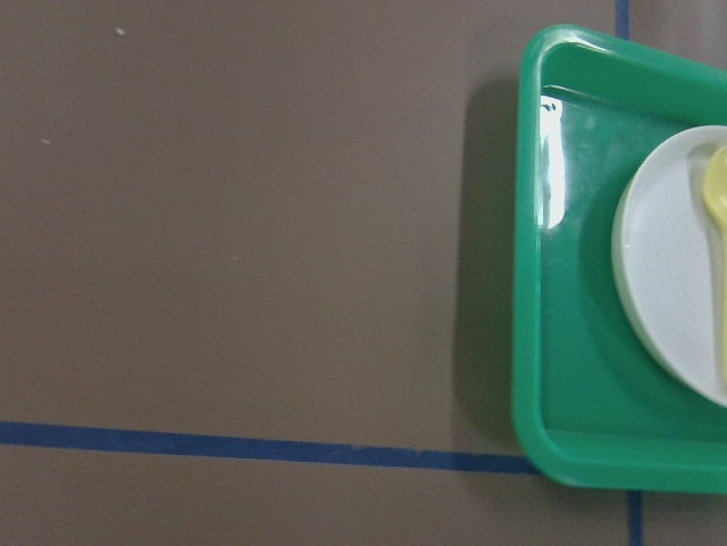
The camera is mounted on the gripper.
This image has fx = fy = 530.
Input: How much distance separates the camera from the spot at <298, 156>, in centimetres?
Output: Around 28.5cm.
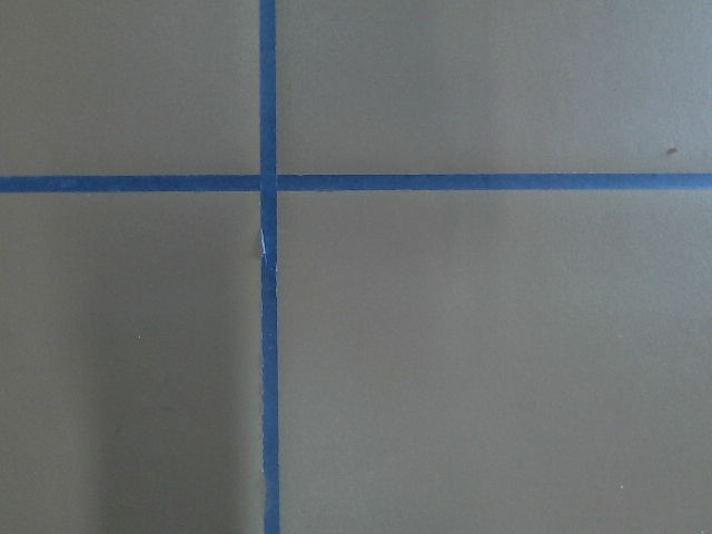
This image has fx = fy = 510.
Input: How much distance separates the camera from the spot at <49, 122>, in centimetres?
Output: Around 31.0cm.
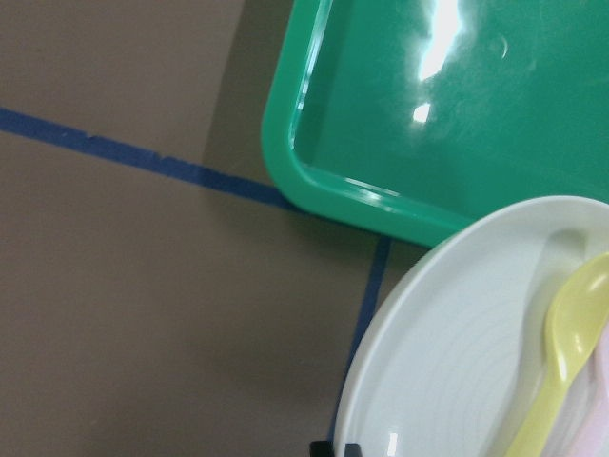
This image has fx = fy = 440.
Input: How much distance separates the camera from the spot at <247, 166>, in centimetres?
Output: Around 23.2cm.
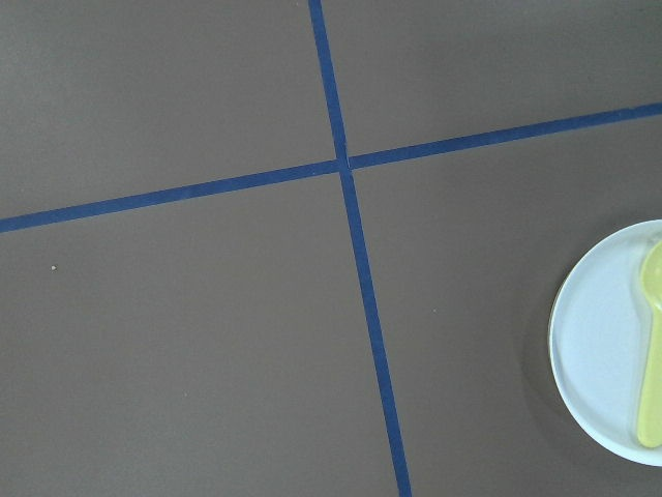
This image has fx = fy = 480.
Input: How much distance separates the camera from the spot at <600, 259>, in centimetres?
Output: Around 36.7cm.
